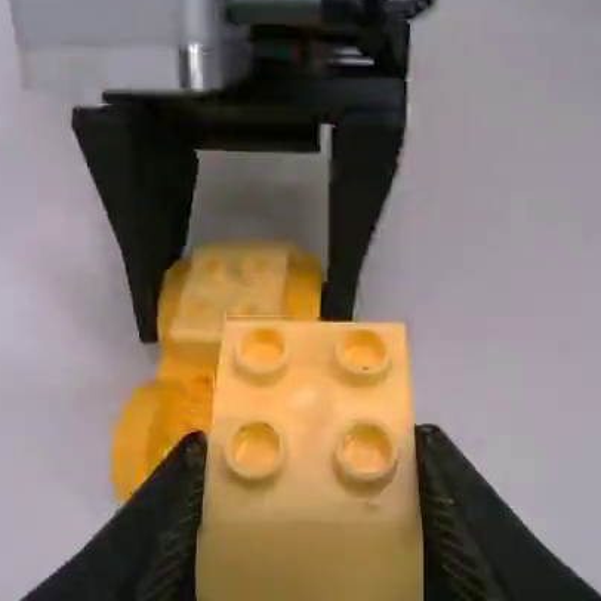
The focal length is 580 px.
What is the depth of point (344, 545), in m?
0.080
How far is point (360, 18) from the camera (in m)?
0.148
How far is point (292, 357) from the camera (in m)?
0.095
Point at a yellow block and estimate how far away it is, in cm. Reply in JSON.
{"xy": [313, 536], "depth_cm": 8.0}
